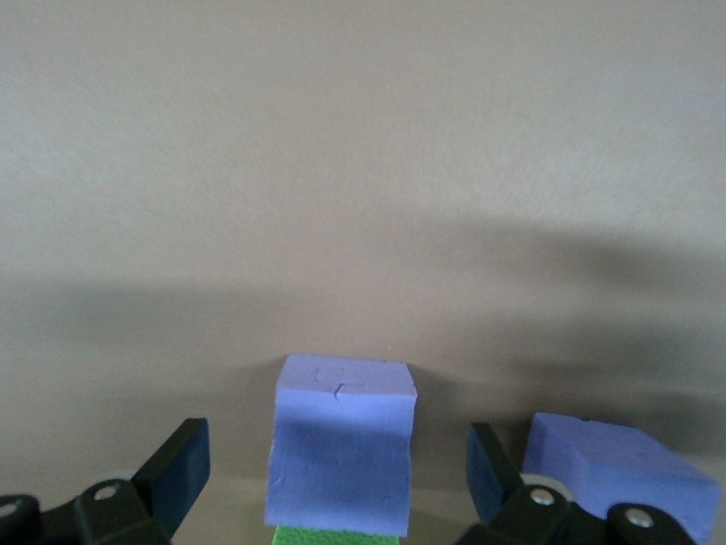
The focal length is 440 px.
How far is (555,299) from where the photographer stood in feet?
0.769

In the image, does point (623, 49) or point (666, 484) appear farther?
point (623, 49)

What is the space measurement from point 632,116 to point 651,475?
0.572 feet

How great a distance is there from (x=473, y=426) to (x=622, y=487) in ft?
0.284

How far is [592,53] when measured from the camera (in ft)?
0.741

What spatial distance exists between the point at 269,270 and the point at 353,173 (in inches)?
2.64

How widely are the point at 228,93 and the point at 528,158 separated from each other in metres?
0.158

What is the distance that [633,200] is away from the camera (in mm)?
232

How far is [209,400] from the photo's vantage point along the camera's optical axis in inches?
9.26

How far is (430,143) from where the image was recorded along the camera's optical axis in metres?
0.228

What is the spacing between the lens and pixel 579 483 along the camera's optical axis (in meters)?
0.186

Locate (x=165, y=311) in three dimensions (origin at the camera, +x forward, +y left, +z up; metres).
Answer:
(0.231, 0.106, -0.018)

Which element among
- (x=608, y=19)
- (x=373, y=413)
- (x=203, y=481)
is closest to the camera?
(x=203, y=481)

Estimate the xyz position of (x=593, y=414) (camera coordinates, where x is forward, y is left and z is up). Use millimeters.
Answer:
(239, -124, -75)

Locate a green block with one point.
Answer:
[339,534]

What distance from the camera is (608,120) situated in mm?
228

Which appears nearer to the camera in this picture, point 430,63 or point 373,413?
point 373,413

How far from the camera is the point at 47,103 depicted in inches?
8.76
